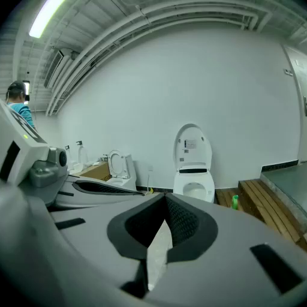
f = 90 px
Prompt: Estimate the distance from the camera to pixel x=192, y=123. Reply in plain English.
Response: Its depth is about 37.1 inches.

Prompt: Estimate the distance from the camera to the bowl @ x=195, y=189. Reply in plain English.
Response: Its depth is about 34.8 inches.

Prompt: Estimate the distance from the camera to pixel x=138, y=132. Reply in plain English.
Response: Its depth is about 50.4 inches.

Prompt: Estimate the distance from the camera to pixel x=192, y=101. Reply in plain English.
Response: Its depth is about 35.5 inches.

